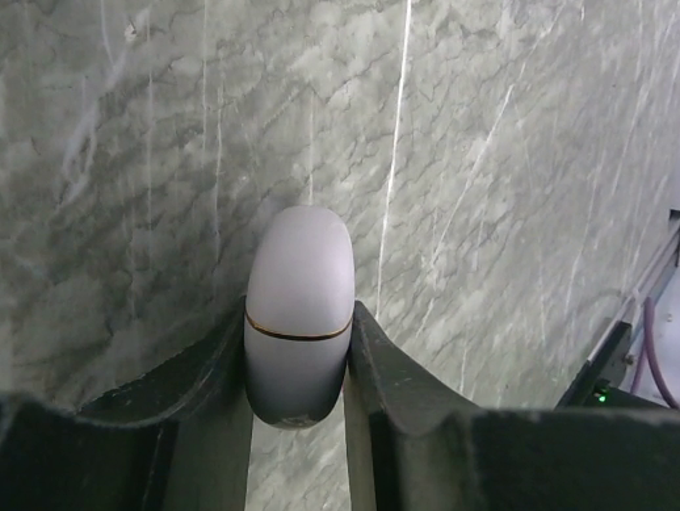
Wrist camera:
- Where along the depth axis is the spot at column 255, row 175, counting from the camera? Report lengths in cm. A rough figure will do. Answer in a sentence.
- The spot at column 255, row 175 sits 14 centimetres from the camera.
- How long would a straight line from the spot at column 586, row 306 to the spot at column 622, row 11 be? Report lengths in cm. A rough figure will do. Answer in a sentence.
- The actual distance between the spot at column 586, row 306 and the spot at column 622, row 11 is close to 21 centimetres.
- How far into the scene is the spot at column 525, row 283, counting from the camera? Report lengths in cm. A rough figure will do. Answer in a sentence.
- The distance between the camera and the spot at column 525, row 283 comes out to 30 centimetres.
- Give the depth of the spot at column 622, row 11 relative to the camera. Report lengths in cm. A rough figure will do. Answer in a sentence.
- The camera sees the spot at column 622, row 11 at a depth of 32 centimetres.
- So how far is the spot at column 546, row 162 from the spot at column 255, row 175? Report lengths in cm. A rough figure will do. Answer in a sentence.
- The Euclidean distance from the spot at column 546, row 162 to the spot at column 255, row 175 measures 20 centimetres.
